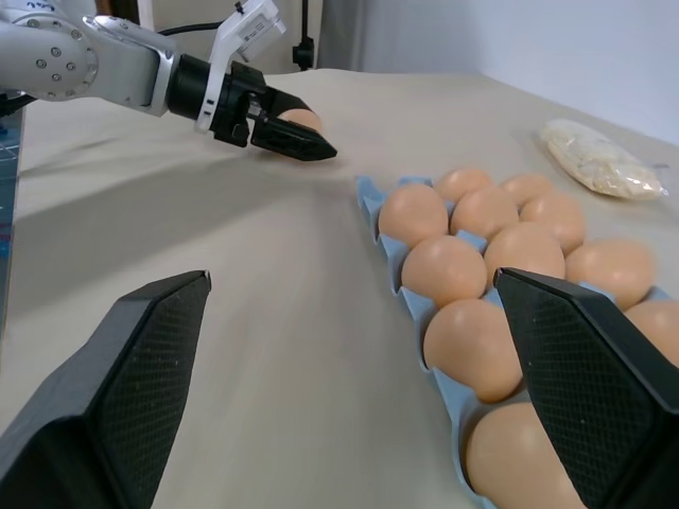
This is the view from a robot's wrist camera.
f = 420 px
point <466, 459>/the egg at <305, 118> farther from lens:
The egg at <305, 118>
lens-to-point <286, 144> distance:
36 centimeters
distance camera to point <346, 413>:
19 centimeters
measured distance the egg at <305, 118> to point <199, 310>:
31 centimeters
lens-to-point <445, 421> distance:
19 centimeters
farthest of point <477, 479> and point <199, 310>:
Point <477, 479>
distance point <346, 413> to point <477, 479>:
6 centimeters
